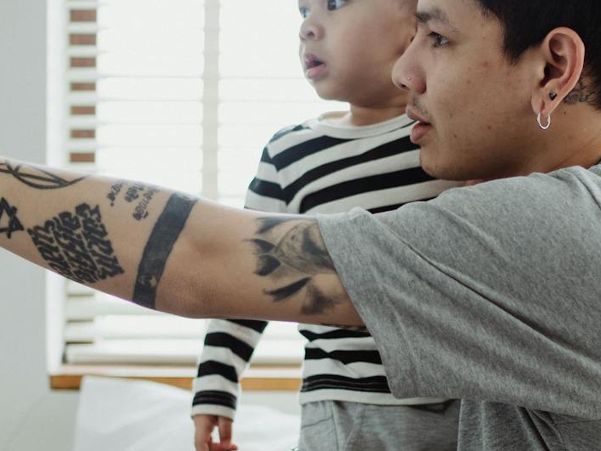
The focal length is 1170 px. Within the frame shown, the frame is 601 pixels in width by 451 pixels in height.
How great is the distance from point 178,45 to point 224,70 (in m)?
0.10

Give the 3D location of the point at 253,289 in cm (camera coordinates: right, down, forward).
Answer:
(-4, 5, 93)

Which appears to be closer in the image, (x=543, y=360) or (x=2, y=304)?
(x=543, y=360)

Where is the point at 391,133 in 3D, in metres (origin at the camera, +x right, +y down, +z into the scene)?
(0.10, -0.10, 1.31)

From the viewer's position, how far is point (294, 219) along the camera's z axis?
0.96 m

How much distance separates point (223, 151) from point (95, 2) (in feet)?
1.19

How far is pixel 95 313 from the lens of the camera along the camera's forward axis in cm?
220

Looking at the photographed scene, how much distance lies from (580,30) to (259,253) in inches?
13.7

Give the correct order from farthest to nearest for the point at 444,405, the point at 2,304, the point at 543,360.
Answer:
1. the point at 2,304
2. the point at 444,405
3. the point at 543,360

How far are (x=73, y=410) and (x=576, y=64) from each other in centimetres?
132

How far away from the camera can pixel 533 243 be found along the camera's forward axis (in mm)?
897

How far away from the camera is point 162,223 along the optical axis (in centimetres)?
96

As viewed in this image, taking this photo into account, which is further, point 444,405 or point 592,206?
point 444,405

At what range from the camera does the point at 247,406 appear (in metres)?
2.04

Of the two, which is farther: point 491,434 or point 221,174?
point 221,174

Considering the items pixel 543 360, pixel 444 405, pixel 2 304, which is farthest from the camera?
pixel 2 304

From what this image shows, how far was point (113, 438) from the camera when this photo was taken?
198 centimetres

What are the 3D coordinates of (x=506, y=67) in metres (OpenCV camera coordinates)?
(0.18, -0.14, 1.04)

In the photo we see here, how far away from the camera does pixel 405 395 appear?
0.96 meters

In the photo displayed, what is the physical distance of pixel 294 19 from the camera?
7.25ft

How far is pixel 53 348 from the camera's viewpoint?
2150 millimetres

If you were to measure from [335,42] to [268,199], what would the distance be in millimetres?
212

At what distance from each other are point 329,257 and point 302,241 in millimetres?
27
